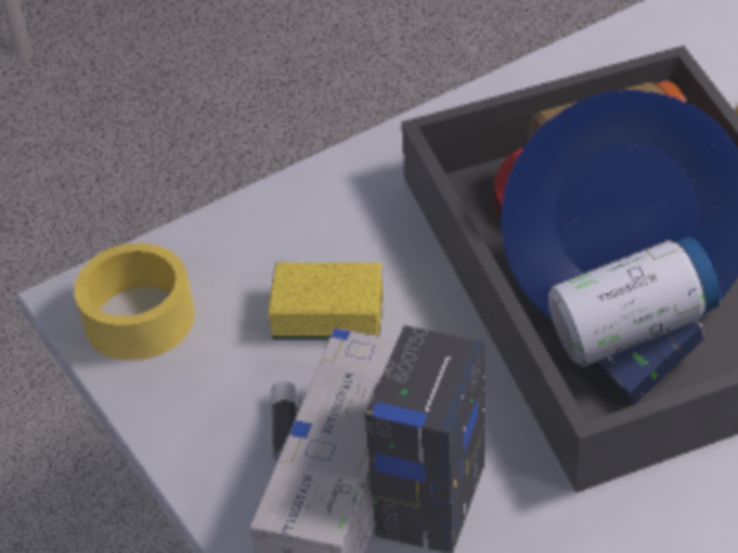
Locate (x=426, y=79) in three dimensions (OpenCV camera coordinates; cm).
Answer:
(9.7, -33.1, 268.1)

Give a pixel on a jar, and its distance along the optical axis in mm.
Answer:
(635,301), 1301 mm

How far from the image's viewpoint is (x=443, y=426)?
1155 millimetres

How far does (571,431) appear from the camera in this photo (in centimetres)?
126.0

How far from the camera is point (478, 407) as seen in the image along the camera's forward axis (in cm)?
124.1

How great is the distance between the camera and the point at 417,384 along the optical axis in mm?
1183

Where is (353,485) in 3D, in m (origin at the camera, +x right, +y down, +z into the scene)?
(-0.011, 0.159, 1.228)

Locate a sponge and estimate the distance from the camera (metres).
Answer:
[325,298], 1.407 metres

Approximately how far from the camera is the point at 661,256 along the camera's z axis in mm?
1316

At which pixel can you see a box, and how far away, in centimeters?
(426,438), 116.3 centimeters

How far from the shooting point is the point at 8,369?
2306mm

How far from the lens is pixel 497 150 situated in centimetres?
155.7

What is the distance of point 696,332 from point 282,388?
353 mm

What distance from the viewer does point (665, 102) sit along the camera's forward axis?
135.3 centimetres
